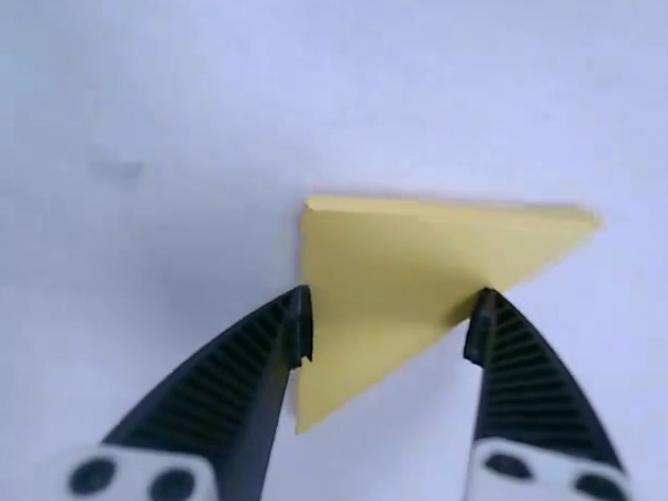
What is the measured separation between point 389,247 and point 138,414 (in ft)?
0.245

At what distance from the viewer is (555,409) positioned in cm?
9.0

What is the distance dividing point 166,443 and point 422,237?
80 millimetres

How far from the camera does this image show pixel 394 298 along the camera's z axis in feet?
0.476

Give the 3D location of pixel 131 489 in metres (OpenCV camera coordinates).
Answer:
(-0.029, 0.035, 0.073)

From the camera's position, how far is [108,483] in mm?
75

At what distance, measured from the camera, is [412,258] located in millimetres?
137

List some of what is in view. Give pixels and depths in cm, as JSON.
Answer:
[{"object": "yellow triangle", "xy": [409, 273], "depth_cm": 14.0}]

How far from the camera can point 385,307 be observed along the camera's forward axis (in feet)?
0.483

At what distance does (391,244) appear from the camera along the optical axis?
0.442ft

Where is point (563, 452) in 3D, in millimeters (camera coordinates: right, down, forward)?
(38, 33, 81)

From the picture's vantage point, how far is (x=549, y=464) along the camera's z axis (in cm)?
7.7

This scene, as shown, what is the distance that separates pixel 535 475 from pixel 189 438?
5.6cm

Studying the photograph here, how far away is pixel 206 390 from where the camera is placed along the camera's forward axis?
0.310ft

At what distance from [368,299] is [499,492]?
78 mm
